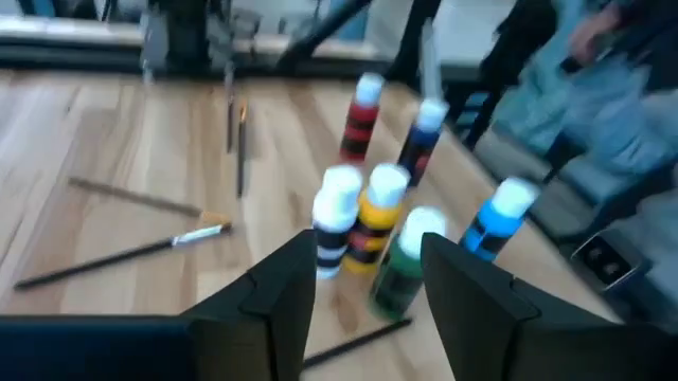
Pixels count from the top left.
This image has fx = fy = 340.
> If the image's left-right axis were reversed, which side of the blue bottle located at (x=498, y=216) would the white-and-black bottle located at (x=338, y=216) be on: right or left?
right
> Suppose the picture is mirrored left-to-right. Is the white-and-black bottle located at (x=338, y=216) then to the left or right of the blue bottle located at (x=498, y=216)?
right
